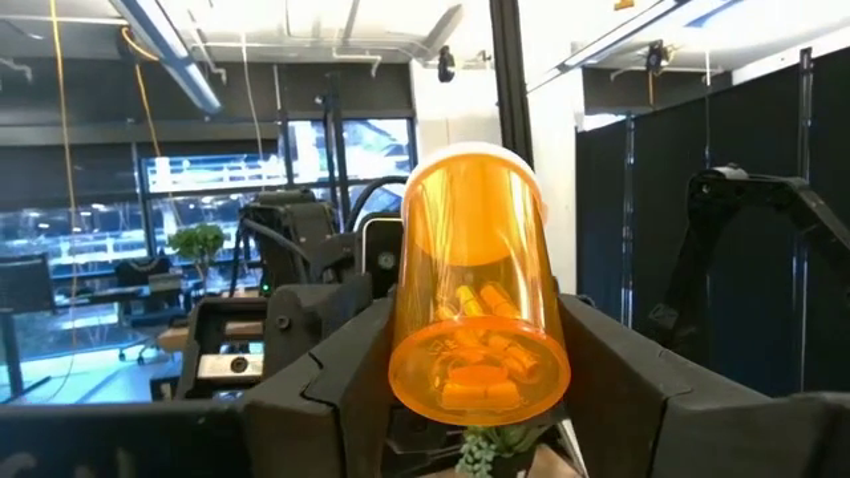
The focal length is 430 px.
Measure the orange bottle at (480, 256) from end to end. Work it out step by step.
Physical span ≈ 7.0 cm
Edge pixels: (480, 144), (480, 425)
Span in pixels = 425 - 144 = 281 px
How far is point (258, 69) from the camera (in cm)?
391.6
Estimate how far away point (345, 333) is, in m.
0.083
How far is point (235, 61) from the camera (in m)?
3.861
